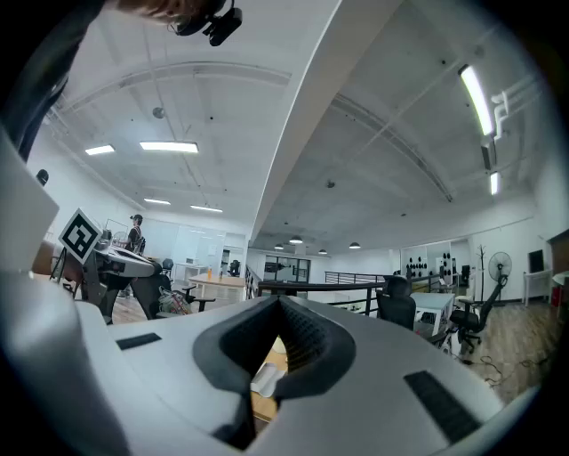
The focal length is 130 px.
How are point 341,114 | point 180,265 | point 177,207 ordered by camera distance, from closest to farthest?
point 341,114 → point 180,265 → point 177,207

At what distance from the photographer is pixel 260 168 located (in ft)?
11.09

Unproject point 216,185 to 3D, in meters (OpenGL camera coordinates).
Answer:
(-2.289, 1.519, -4.260)

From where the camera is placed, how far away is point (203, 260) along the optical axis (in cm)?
470.2

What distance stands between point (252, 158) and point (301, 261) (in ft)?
17.19

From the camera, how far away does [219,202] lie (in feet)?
17.57

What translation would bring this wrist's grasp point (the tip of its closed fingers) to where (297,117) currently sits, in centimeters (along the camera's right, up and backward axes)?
(10.8, 82.0, -65.1)

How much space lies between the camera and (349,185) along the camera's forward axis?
3510 mm

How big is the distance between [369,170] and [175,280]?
23.049 feet

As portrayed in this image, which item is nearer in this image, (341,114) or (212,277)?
(341,114)

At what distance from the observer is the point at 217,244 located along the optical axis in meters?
5.08

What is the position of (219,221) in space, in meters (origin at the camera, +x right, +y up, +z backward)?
(-2.673, 0.347, -5.347)

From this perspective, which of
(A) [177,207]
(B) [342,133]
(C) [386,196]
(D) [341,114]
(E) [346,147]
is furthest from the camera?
(A) [177,207]

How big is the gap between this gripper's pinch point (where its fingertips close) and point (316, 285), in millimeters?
1493

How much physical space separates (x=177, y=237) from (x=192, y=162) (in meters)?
3.14

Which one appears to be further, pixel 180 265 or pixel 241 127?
pixel 180 265

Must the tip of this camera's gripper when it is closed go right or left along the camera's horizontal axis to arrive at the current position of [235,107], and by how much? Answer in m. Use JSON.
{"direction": "left", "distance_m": 0.805}

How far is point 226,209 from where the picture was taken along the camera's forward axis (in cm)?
549.5

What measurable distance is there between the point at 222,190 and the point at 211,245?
87.41 inches

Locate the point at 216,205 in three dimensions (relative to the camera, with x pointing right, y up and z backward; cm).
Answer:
(-280.9, 103.1, -532.8)

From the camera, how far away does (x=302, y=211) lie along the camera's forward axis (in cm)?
535.7

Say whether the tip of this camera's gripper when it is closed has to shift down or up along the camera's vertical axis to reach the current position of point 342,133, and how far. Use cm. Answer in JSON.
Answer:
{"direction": "up", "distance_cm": 181.9}

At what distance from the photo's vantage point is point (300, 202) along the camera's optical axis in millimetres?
4743

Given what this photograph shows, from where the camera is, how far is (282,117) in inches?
76.88

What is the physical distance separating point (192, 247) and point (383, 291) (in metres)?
5.80

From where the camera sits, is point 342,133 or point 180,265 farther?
point 180,265

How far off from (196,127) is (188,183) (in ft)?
8.80
